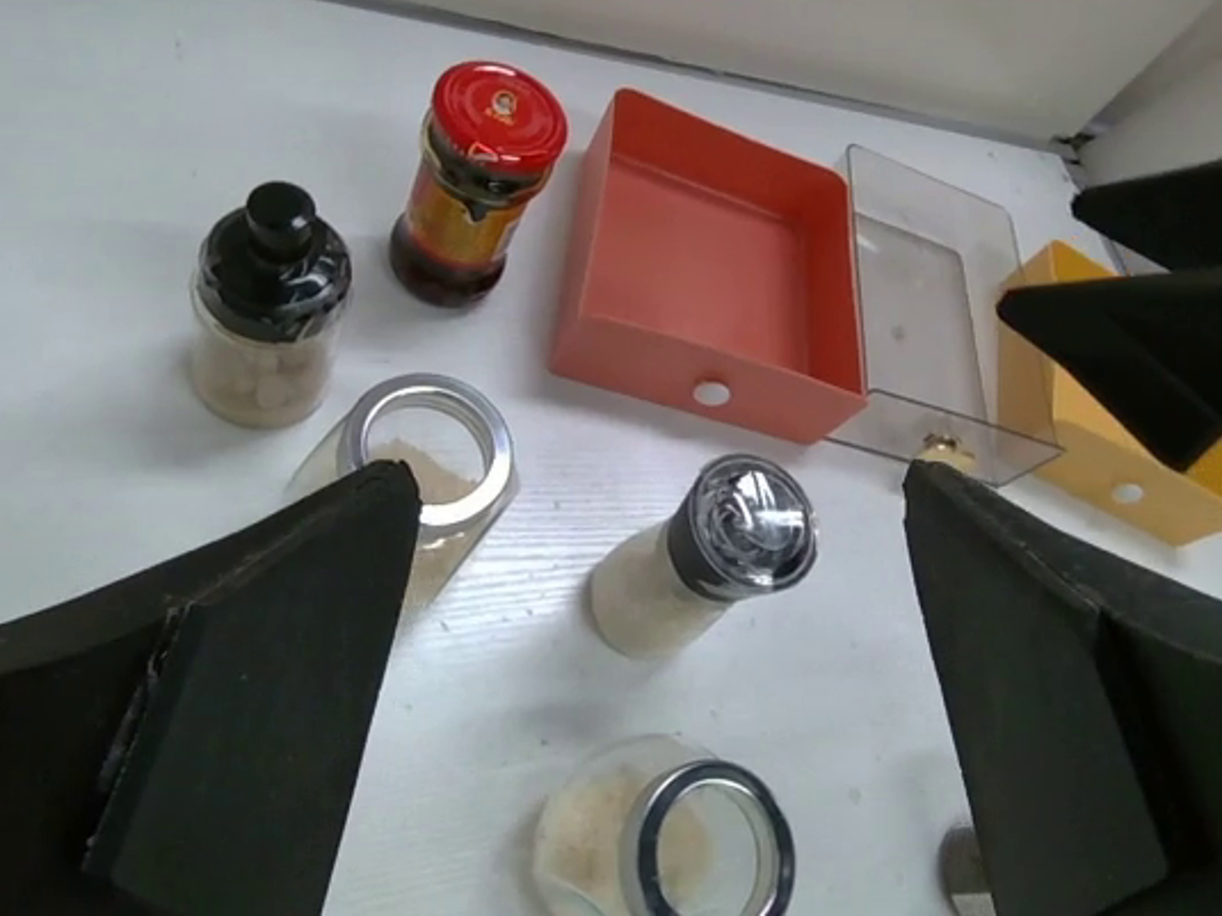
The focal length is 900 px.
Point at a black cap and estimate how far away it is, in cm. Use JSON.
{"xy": [272, 277], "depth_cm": 35.5}
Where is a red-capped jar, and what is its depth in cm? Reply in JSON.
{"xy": [492, 140], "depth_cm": 40.7}
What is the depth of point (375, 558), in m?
0.128
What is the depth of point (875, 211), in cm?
73.8
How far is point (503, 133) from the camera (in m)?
0.413
